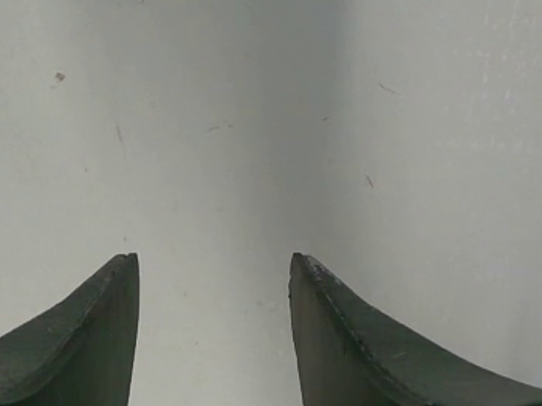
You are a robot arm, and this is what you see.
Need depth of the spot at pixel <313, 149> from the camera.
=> about 25.6cm
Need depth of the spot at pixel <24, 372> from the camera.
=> about 7.5cm
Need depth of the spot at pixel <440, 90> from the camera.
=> about 23.3cm
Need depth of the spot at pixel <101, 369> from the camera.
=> about 9.9cm
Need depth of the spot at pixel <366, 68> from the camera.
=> about 23.5cm
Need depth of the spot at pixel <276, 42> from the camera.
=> about 23.7cm
